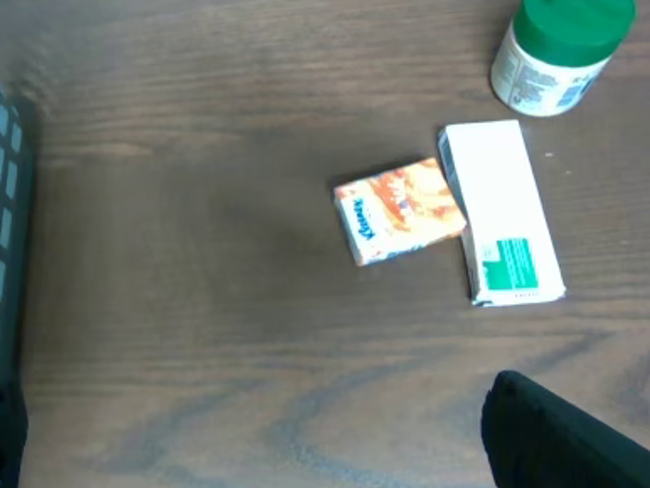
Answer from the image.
(1) how much do i slide the jaws over and up or down so they're lined up on the green-lidded jar
[a] left by 20 cm and up by 3 cm
[b] right by 20 cm and down by 3 cm
[c] left by 20 cm and down by 3 cm
[d] right by 20 cm and up by 3 cm
Solution: d
(2) Give the depth of the green-lidded jar relative to the camera.
[a] 34 cm
[b] 62 cm
[c] 114 cm
[d] 19 cm
Solution: a
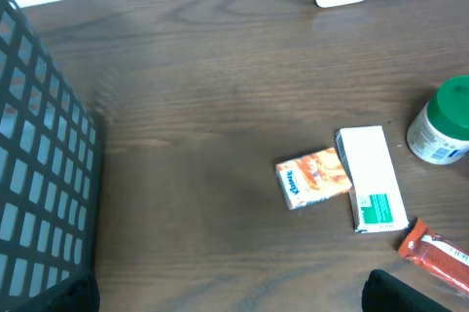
(3) Give the depth of the white box at x=379, y=215 relative to the camera.
[a] 69 cm
[b] 34 cm
Solution: b
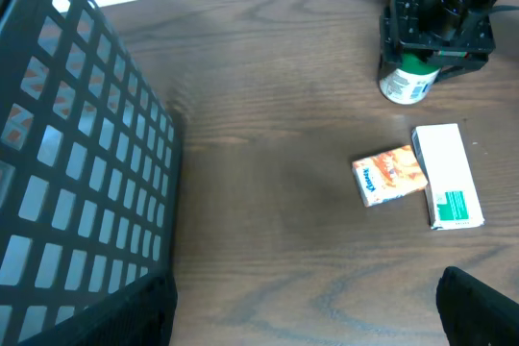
(4) Give the depth of the grey basket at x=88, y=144 relative to the camera.
[a] 51 cm
[b] 24 cm
Solution: b
